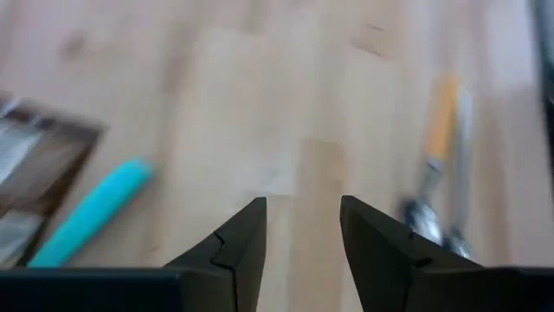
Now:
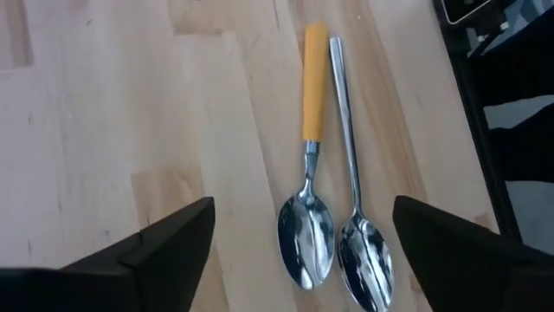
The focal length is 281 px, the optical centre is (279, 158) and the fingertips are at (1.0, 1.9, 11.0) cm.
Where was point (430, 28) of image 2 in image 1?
[533, 112]
